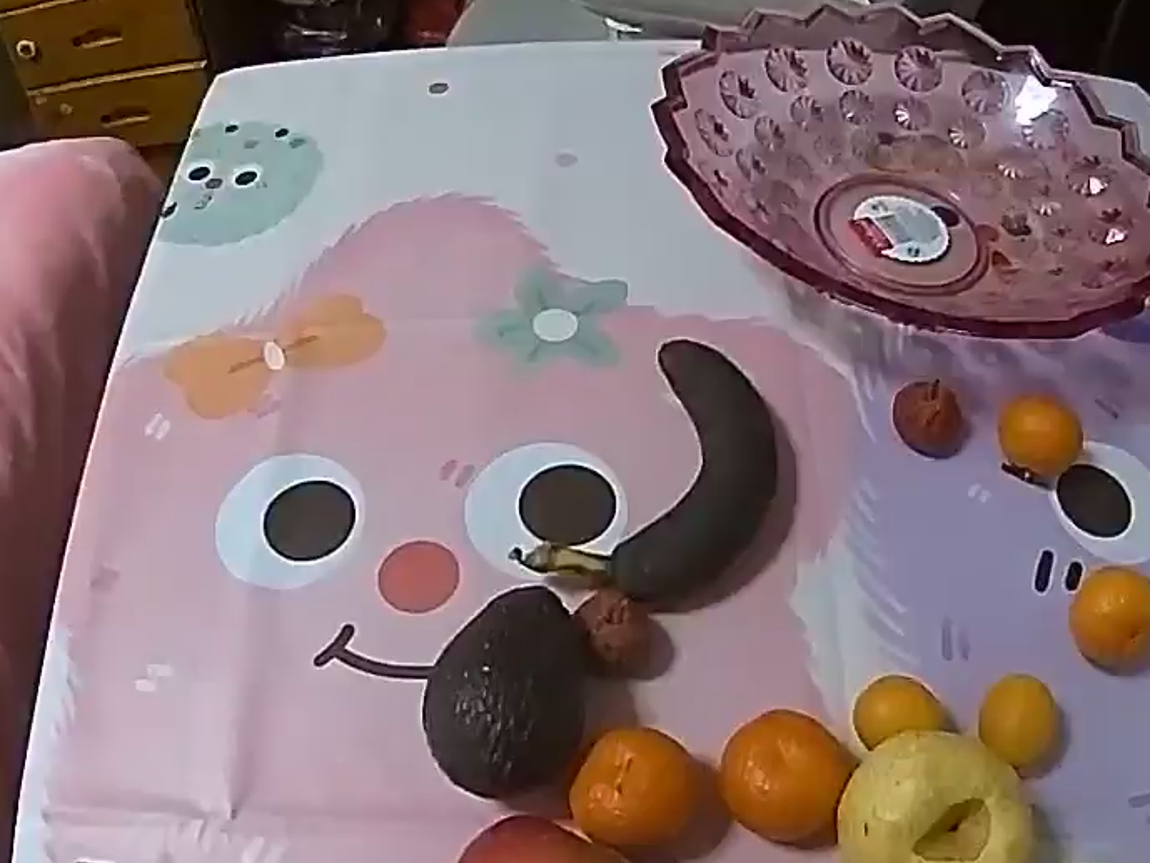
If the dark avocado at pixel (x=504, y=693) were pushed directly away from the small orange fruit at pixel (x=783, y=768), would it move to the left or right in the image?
left
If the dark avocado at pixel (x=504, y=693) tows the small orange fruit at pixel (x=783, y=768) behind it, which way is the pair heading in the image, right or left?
left
